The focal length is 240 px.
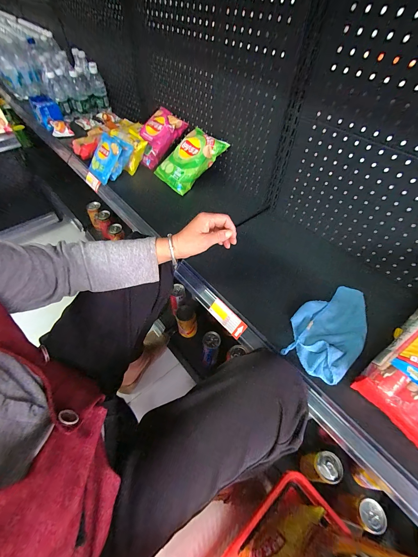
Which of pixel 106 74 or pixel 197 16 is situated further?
pixel 106 74

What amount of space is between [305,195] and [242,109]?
284mm

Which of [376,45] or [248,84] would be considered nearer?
[376,45]

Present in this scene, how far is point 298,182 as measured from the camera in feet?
2.04

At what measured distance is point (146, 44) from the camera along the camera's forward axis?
0.78 meters

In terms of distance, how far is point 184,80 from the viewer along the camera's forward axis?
0.73 metres

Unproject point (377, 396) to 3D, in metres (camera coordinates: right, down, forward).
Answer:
(0.264, 0.184, 0.376)

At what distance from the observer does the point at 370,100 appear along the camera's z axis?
0.44 metres

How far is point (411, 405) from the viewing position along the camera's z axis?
1.157 ft

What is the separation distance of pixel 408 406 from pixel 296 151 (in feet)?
1.82

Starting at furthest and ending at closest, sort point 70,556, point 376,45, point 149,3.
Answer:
point 149,3, point 376,45, point 70,556

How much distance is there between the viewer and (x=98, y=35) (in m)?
0.91

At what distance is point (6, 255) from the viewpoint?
0.35 m

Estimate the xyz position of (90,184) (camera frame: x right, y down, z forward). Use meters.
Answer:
(-0.399, -0.315, 0.807)

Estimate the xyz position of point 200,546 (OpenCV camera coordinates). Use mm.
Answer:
(-20, 654, 586)

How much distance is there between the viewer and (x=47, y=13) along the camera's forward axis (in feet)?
3.56

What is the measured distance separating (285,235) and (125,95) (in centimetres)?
92.3

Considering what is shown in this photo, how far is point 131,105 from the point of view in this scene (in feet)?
3.39

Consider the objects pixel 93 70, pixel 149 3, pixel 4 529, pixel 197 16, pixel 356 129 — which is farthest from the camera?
pixel 93 70

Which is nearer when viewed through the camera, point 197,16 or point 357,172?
point 357,172

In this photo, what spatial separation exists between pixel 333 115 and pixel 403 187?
20.0 cm

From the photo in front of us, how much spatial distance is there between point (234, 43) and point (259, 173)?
0.961 feet

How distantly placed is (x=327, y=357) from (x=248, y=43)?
2.234 feet
